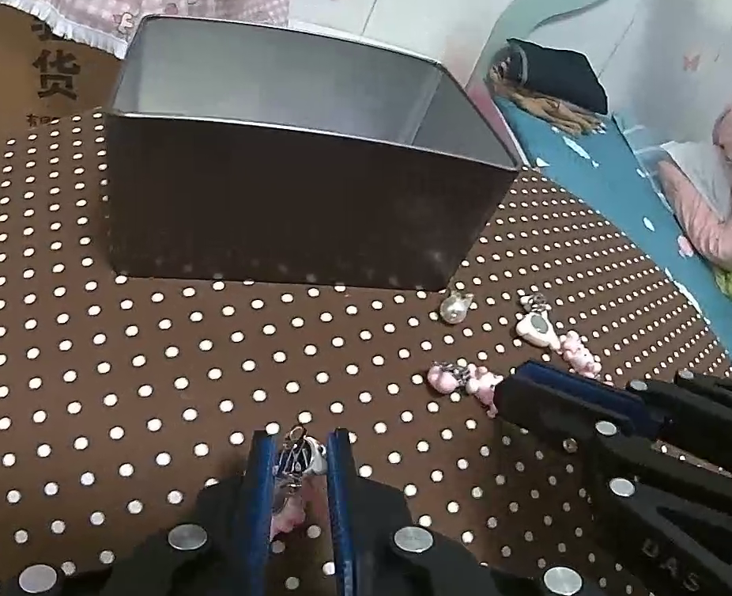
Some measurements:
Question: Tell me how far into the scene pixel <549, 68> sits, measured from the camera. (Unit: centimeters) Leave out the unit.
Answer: 121.6

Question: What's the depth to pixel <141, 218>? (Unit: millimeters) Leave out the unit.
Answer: 148

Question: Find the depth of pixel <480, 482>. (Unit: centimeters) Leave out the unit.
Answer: 16.1

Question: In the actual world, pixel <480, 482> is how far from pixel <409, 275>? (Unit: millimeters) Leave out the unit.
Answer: 87

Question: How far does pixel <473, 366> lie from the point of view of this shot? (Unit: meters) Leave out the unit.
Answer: 0.192

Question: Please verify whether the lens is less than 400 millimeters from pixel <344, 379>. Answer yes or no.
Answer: Yes.

